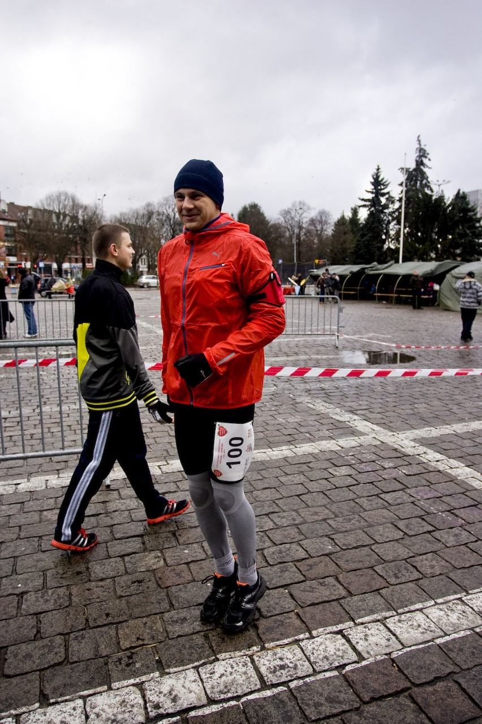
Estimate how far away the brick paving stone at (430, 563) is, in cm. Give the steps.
Edge pixels: (411, 564), (449, 564)
Physical size ≈ 22.1 cm
Apparent size = 449 - 411 = 38 px
Focal length ≈ 540 px
Distance = focal length · physical size / apparent size = 540 · 22.1 / 38 = 314.1 cm
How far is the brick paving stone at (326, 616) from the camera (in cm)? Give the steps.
Edge pixels: (302, 620), (344, 610)
Physical size ≈ 21.2 cm
Apparent size = √((344 - 302)² + (620 - 610)²) = 43 px
Distance = focal length · physical size / apparent size = 540 · 21.2 / 43 = 266.2 cm
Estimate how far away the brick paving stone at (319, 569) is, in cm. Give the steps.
Edge pixels: (297, 564), (340, 569)
Physical size ≈ 24.9 cm
Apparent size = √((340 - 297)² + (569 - 564)²) = 43 px
Distance = focal length · physical size / apparent size = 540 · 24.9 / 43 = 312.7 cm
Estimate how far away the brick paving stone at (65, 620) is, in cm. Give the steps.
Edge pixels: (40, 626), (85, 616)
Physical size ≈ 22.3 cm
Apparent size = √((85 - 40)² + (626 - 616)²) = 46 px
Distance = focal length · physical size / apparent size = 540 · 22.3 / 46 = 261.8 cm
